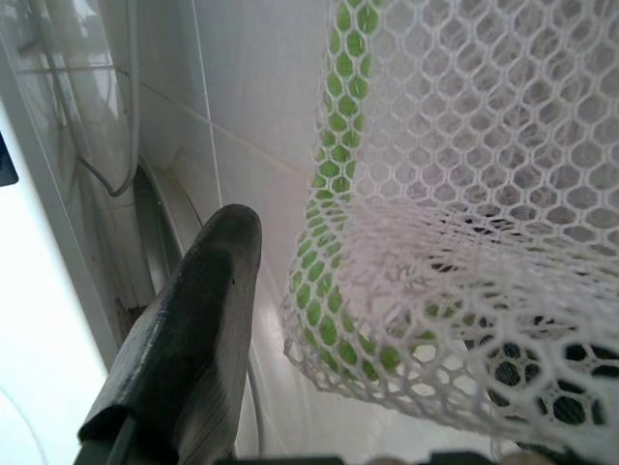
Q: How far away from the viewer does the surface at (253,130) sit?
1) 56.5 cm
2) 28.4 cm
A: 2
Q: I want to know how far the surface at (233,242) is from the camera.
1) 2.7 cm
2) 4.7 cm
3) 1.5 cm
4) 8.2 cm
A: 4
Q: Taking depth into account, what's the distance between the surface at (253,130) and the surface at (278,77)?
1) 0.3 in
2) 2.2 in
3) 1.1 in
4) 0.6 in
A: 2
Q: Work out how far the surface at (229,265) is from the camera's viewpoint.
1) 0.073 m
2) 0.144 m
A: 1
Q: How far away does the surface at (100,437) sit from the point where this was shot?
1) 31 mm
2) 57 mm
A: 2
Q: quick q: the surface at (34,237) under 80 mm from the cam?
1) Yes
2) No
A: 2
